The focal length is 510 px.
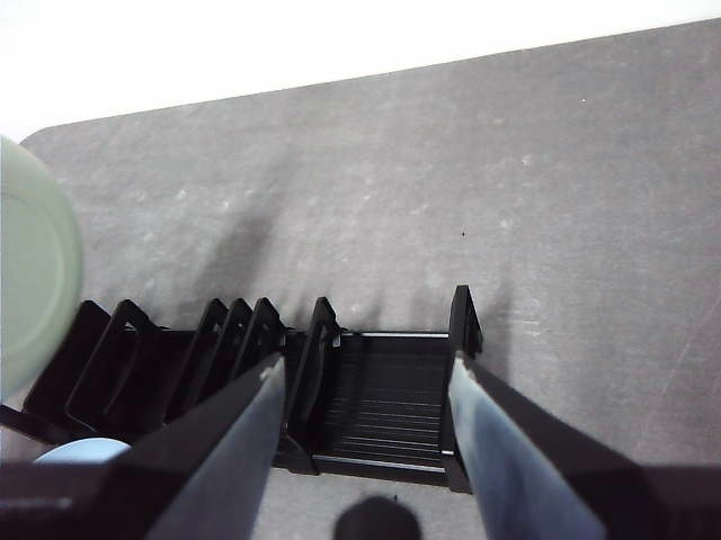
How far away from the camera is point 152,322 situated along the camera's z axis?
1.749ft

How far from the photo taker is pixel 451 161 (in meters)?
0.54

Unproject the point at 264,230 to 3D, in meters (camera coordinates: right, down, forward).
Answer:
(-0.118, -0.043, 0.568)

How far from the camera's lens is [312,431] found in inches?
14.81

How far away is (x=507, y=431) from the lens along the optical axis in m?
0.09

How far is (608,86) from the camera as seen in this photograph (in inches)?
21.19

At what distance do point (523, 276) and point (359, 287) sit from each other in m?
0.15

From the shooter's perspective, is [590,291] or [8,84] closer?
[590,291]

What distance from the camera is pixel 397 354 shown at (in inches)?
16.42

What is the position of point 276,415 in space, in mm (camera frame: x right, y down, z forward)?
(-21, 34, 117)

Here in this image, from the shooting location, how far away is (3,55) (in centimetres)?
79.2

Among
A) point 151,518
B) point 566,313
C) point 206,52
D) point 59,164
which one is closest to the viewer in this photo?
point 151,518

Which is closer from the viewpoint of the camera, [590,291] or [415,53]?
[590,291]

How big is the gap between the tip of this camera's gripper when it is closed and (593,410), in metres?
0.28

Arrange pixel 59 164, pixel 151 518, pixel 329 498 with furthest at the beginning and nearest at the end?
pixel 59 164
pixel 329 498
pixel 151 518

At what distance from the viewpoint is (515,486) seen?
0.296ft

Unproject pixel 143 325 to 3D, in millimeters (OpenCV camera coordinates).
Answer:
(-210, 53, 473)

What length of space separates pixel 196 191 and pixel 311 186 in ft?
0.54

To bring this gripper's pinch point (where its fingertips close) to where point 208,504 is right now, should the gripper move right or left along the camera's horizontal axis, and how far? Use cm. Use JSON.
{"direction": "left", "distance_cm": 2.5}

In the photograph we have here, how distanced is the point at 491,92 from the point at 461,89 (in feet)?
0.13

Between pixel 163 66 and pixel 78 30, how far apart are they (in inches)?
4.94

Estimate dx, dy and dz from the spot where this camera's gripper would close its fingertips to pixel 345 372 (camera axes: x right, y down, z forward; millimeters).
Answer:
(-20, 61, 288)

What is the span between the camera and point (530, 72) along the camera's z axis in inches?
23.27

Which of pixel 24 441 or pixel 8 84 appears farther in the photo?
pixel 8 84

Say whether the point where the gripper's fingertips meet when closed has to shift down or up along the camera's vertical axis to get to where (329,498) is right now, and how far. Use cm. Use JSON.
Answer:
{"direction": "down", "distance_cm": 14.2}

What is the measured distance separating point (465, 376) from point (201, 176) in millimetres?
619

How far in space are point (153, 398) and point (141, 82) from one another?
0.54 metres
